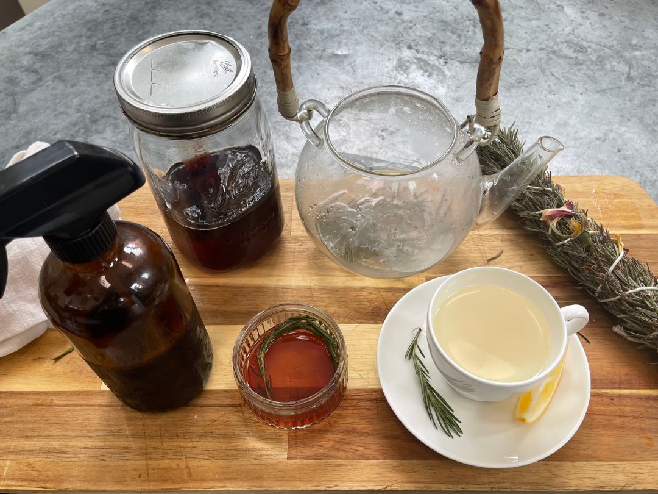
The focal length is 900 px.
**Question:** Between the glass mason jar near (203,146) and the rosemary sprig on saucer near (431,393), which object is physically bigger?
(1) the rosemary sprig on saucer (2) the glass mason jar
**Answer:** (2)

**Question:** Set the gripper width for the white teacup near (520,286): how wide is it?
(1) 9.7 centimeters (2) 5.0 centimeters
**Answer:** (1)

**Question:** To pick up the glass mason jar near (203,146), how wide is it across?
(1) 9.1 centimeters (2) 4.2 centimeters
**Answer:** (1)

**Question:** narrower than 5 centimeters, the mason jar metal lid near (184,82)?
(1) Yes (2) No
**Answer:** (2)

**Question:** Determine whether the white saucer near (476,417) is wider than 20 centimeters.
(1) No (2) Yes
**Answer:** (1)

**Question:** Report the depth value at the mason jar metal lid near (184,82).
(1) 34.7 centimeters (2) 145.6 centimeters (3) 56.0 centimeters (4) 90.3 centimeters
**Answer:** (3)

